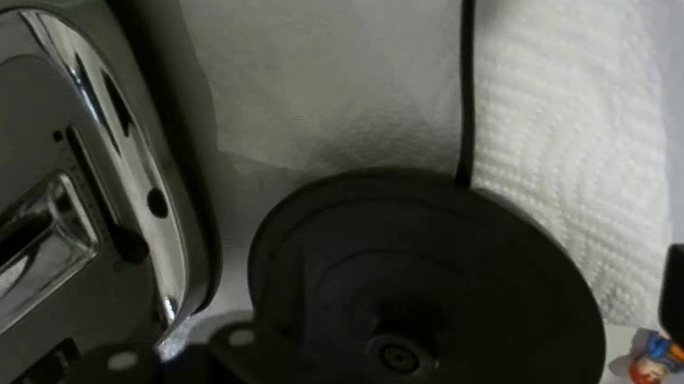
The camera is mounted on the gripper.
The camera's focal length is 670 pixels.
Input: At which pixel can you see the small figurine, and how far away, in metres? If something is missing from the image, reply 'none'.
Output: (x=652, y=360), 0.245m
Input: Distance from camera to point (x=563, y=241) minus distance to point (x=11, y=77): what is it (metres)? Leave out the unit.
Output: 0.034
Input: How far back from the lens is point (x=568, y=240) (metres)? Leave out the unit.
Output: 0.230
